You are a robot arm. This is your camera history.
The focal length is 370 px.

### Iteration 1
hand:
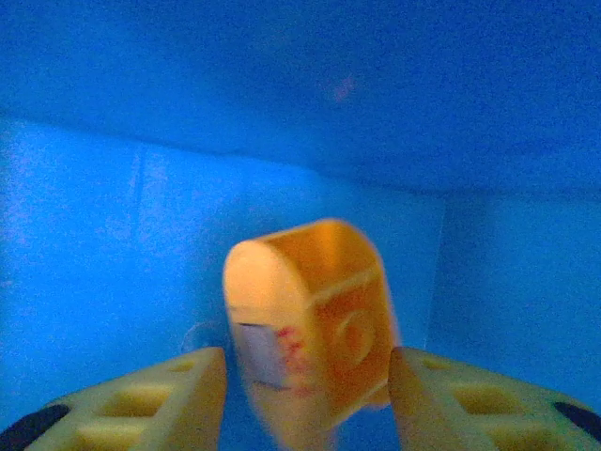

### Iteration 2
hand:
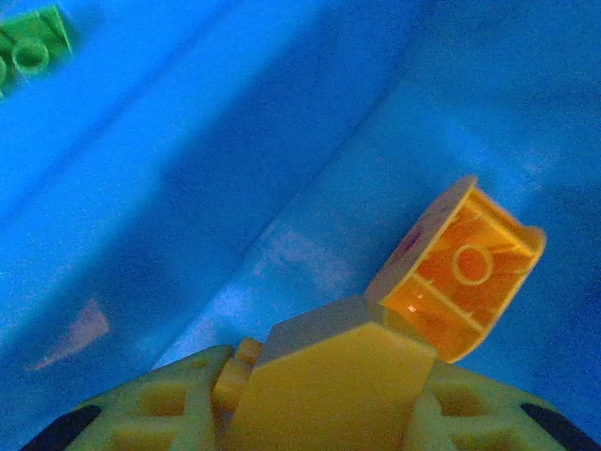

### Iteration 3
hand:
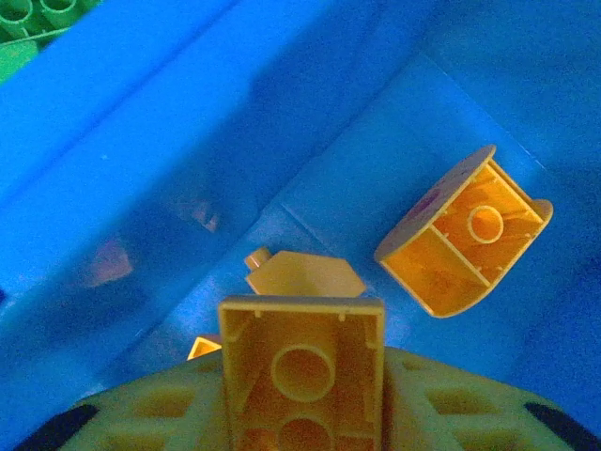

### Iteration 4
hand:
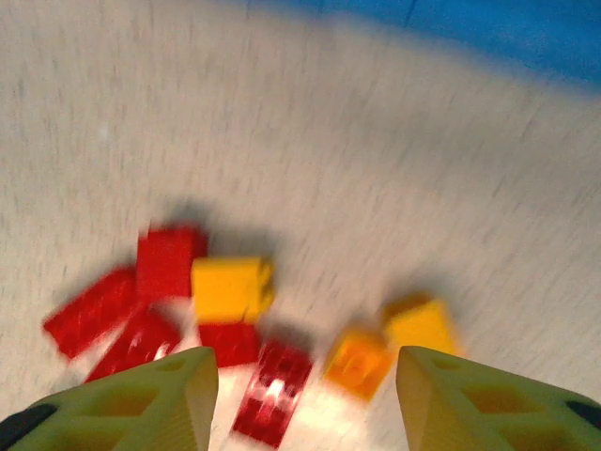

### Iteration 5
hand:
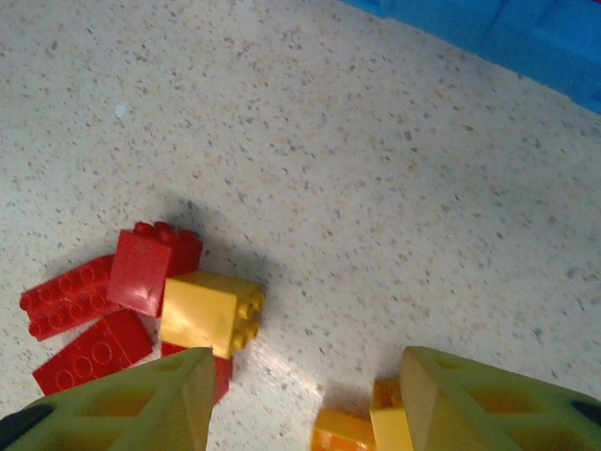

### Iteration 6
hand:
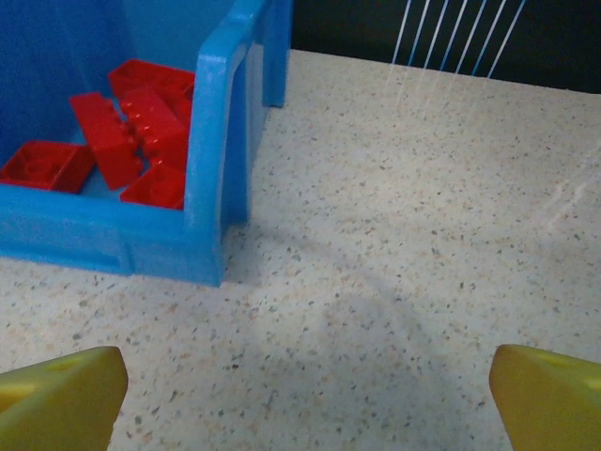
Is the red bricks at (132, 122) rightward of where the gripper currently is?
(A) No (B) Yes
A
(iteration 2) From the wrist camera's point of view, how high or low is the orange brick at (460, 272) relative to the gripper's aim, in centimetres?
up by 0.6 cm
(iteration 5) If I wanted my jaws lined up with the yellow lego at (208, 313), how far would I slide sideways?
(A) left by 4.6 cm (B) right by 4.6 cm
A
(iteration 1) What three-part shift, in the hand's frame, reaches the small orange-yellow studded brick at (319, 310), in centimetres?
right by 0.3 cm; up by 1.6 cm; forward by 0.2 cm
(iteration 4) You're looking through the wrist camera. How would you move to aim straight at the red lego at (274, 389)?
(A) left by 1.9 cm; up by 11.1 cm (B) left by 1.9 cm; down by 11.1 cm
B
